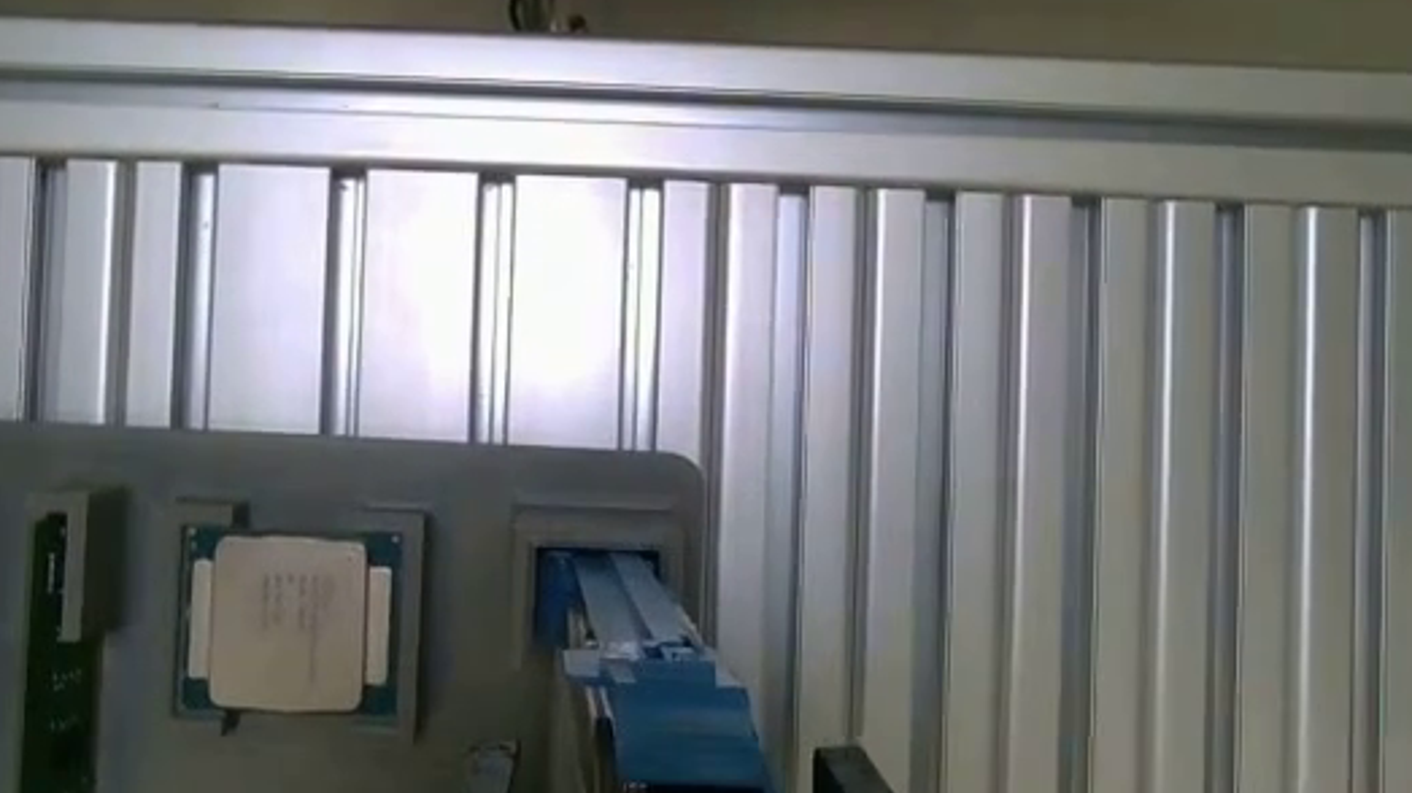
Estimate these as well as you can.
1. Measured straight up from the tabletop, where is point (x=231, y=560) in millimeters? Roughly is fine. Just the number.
22
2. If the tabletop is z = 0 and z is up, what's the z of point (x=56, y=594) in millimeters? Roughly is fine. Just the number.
30
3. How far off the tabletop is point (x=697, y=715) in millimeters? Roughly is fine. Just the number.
153
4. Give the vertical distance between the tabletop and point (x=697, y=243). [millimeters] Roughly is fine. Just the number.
0
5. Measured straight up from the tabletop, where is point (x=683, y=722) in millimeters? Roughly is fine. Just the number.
155
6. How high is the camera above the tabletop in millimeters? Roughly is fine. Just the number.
280
